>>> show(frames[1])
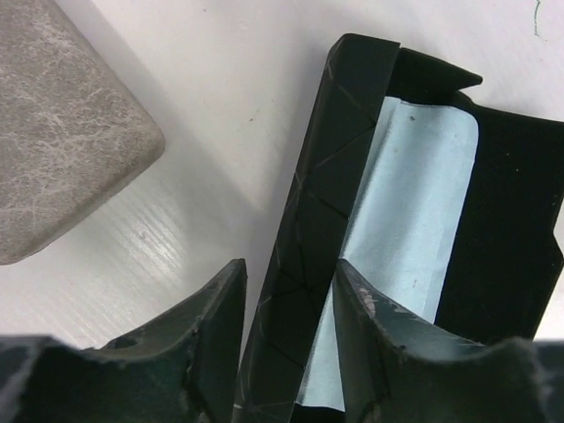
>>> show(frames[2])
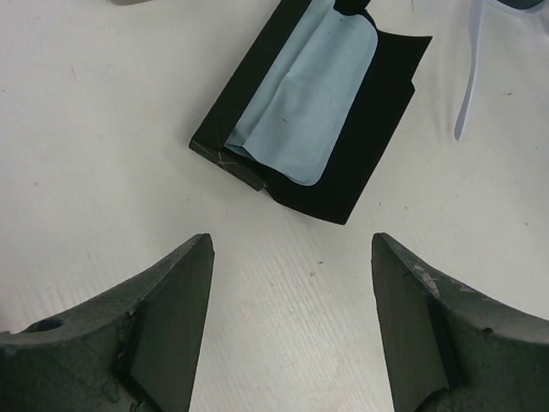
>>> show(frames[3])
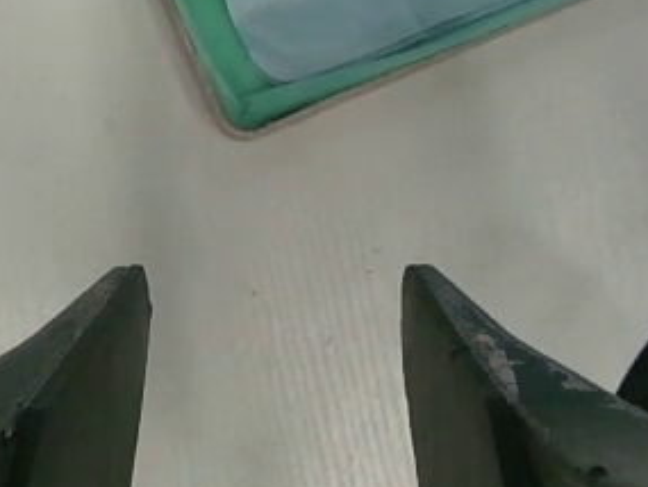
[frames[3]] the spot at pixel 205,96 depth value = 245 mm
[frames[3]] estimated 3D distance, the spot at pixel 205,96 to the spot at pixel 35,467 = 175 mm
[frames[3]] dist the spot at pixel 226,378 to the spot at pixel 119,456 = 132 mm
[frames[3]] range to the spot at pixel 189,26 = 236 mm
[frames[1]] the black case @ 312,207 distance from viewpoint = 137 mm
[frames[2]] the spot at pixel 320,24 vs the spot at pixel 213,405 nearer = the spot at pixel 213,405
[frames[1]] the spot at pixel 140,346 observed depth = 69 mm
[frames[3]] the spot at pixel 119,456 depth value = 120 mm
